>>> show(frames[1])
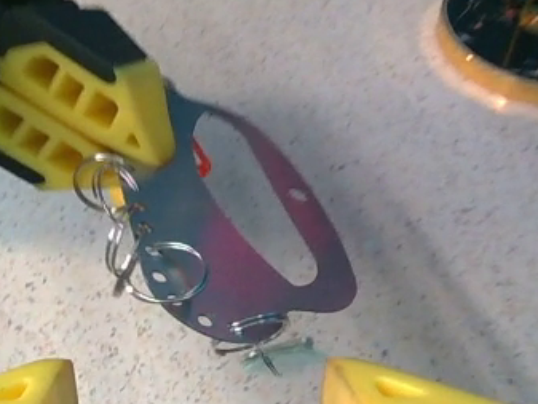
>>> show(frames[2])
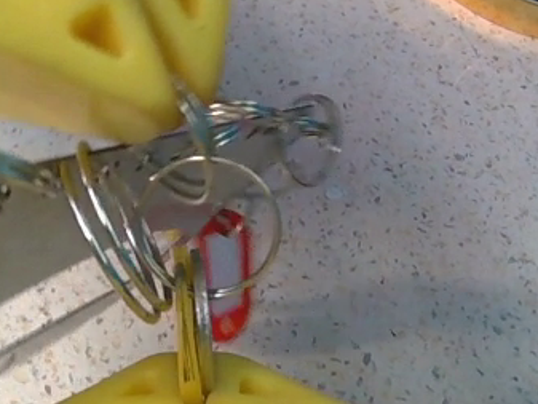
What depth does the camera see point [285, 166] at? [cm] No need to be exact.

26 centimeters.

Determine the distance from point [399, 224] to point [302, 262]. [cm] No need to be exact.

5 centimeters.

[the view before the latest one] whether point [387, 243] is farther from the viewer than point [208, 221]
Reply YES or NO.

YES.

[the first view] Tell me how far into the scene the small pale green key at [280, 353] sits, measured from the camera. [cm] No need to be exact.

37 centimeters.

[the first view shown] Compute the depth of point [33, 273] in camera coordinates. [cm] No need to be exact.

40 centimeters.

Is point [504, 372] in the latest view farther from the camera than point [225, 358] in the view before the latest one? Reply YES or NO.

NO.

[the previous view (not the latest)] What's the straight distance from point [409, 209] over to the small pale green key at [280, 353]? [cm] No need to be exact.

13 centimeters.

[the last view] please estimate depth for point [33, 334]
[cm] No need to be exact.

21 centimeters.

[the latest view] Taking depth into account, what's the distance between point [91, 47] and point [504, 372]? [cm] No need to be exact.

23 centimeters.

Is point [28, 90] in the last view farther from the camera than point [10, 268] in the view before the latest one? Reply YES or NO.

NO.

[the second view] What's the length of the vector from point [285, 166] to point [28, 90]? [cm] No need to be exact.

20 centimeters.

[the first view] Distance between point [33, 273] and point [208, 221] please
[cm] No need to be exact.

24 centimeters.

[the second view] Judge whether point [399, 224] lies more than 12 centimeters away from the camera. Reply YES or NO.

YES.

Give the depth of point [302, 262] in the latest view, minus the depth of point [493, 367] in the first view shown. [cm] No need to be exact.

-12 centimeters.

